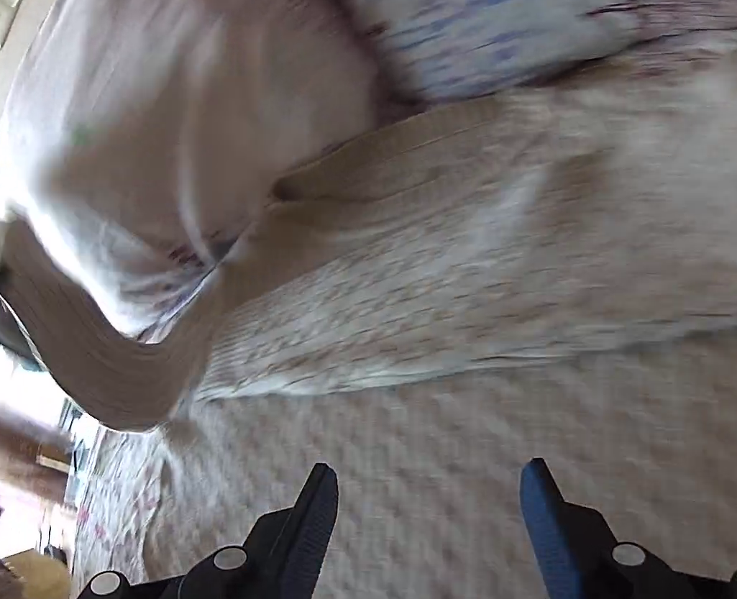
- the spot at pixel 380,285 depth (from camera): 256 millimetres
- the spot at pixel 428,252 depth: 244 millimetres
- the spot at pixel 655,390 / the spot at pixel 249,385 distance: 247 millimetres
- 3D distance between the spot at pixel 433,548 and the spot at pixel 428,252: 154 millimetres
- range the spot at pixel 249,379 to the spot at pixel 380,285: 116 millimetres
